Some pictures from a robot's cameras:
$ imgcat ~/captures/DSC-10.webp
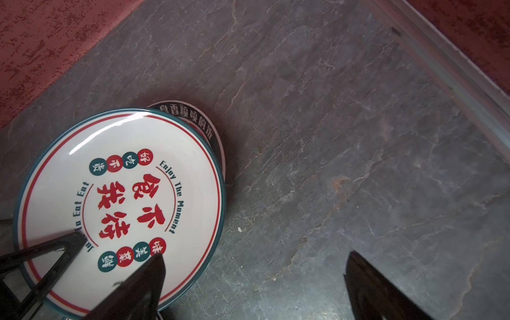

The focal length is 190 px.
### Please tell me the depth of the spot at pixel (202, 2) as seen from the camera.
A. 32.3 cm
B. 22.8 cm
A. 32.3 cm

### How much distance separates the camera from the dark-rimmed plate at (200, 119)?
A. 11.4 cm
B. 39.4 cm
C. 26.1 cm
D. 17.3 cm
C. 26.1 cm

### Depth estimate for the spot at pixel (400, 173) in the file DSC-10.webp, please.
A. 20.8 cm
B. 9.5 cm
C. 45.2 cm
A. 20.8 cm

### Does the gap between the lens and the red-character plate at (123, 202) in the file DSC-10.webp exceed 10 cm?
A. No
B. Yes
B. Yes

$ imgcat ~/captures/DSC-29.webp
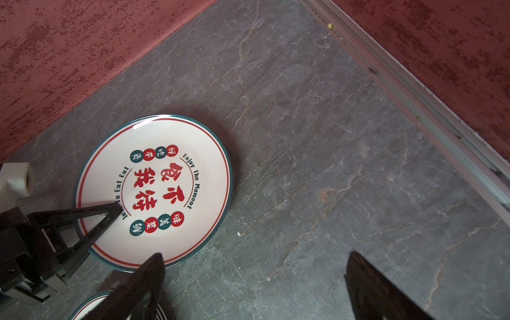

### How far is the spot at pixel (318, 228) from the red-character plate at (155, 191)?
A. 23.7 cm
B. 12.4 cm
A. 23.7 cm

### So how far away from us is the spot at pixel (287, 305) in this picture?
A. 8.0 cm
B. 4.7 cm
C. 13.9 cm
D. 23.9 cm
D. 23.9 cm

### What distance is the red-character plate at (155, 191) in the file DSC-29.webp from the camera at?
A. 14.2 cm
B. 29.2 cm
B. 29.2 cm

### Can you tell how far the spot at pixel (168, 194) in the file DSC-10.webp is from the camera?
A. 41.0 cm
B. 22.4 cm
B. 22.4 cm

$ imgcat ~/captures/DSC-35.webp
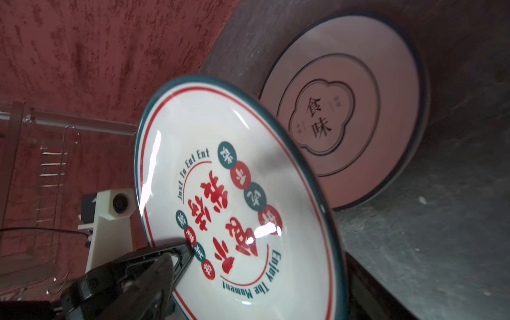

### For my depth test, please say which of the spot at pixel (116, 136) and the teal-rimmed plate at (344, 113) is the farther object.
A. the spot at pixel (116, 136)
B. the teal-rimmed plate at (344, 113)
A. the spot at pixel (116, 136)

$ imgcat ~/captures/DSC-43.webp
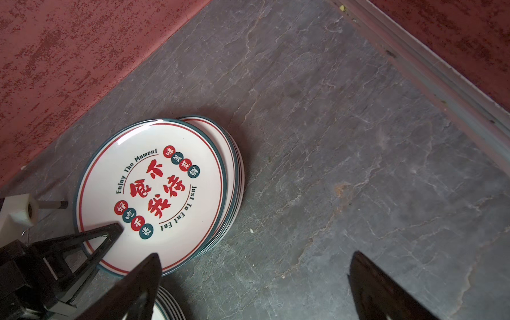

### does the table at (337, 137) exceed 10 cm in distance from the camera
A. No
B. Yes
B. Yes

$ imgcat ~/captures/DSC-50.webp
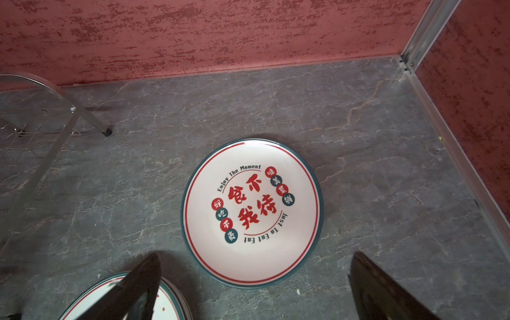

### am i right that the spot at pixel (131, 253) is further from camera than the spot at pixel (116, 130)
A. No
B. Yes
A. No

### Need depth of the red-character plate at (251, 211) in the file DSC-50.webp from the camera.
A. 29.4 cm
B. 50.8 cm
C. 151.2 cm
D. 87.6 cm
A. 29.4 cm

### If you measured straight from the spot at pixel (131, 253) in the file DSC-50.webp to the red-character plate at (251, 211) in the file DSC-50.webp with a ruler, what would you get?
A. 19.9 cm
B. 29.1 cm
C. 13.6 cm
A. 19.9 cm

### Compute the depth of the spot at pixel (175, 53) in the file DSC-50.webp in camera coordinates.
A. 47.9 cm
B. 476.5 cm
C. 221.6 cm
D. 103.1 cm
A. 47.9 cm

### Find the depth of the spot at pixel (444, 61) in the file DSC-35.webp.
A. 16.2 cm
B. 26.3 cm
A. 16.2 cm

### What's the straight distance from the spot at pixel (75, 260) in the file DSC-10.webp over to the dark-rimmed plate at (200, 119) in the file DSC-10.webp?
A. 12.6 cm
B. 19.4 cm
B. 19.4 cm

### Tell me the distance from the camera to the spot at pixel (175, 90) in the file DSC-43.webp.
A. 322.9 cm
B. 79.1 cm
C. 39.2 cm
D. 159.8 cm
C. 39.2 cm

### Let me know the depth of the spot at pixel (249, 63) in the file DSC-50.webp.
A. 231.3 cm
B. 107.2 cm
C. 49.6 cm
C. 49.6 cm

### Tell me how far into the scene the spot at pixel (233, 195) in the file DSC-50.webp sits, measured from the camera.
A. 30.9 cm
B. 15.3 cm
A. 30.9 cm

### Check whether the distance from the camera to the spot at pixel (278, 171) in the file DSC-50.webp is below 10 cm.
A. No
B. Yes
A. No

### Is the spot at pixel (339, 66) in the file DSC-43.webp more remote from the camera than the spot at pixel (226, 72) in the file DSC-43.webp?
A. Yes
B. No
B. No

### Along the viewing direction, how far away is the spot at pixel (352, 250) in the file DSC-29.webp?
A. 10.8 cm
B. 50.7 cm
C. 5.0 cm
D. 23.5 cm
D. 23.5 cm

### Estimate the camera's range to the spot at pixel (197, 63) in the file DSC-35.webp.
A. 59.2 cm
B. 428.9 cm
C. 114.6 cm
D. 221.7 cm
A. 59.2 cm

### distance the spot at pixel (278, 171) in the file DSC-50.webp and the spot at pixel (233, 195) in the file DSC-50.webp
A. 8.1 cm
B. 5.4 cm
A. 8.1 cm

